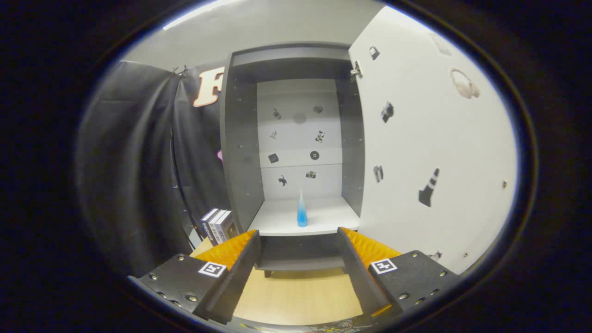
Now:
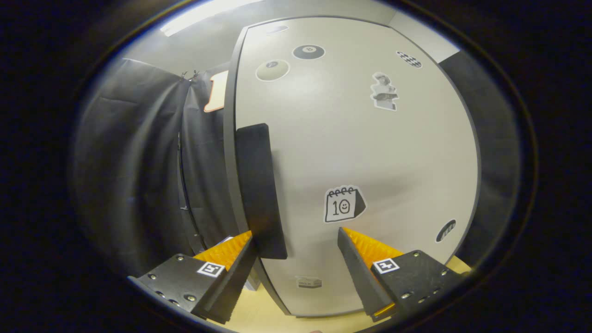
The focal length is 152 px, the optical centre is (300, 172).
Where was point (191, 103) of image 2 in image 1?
[181, 96]
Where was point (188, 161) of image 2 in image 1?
[176, 148]
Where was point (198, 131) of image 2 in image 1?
[187, 121]
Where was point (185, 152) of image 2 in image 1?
[173, 140]
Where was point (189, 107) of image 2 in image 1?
[179, 100]
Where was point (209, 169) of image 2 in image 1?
[195, 156]
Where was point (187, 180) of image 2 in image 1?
[175, 166]
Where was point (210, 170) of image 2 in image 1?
[197, 158]
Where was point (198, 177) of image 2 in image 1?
[185, 163]
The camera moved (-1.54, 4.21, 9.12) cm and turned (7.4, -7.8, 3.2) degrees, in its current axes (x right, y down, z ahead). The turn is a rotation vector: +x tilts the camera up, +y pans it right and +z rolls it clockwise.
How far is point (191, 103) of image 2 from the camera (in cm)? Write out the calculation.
Same point in image 1: (181, 96)
Lens distortion: too large to triangulate
Depth by eye ≈ 66.1 cm
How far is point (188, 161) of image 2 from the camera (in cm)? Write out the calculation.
Same point in image 1: (176, 148)
Lens distortion: too large to triangulate
Depth by eye ≈ 65.5 cm
